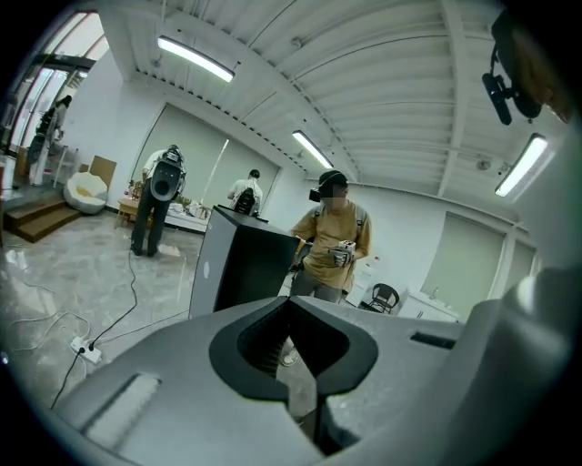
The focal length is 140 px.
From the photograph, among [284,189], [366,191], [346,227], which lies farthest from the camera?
[284,189]

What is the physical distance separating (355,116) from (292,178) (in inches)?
120.28

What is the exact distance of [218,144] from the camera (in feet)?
9.702

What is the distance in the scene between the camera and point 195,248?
235.5 centimetres

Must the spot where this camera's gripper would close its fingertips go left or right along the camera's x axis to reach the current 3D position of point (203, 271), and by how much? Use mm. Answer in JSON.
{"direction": "left", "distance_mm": 455}

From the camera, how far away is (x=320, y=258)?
1.001 m

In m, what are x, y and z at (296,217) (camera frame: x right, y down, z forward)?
(0.268, -0.450, 4.693)

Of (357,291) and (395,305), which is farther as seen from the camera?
(357,291)

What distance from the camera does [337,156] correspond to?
256.0cm

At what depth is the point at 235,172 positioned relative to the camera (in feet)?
11.498

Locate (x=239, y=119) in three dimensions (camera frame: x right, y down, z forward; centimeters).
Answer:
(-121.0, -270.5, 271.3)

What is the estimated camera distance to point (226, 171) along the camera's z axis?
131.88 inches

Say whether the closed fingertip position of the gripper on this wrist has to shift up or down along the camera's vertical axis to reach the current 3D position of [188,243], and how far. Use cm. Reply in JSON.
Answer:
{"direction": "down", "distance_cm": 21.9}

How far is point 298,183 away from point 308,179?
395 mm

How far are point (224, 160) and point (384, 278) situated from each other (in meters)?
4.815

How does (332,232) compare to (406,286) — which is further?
(406,286)

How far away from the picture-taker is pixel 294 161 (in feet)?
14.052

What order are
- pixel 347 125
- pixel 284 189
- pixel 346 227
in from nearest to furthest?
pixel 346 227, pixel 347 125, pixel 284 189

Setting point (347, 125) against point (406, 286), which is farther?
point (406, 286)

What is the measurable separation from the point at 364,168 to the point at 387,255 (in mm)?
2084

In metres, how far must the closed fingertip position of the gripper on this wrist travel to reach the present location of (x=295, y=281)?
1.099

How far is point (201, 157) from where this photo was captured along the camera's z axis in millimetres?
2827

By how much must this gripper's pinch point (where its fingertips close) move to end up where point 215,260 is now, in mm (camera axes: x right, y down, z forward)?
(-326, 79, 431)

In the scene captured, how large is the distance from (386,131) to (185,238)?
4225 millimetres

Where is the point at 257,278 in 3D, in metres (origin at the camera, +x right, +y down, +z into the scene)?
(-0.138, 0.213, 0.580)

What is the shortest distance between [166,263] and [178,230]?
5.341ft

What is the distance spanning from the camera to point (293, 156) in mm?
3890
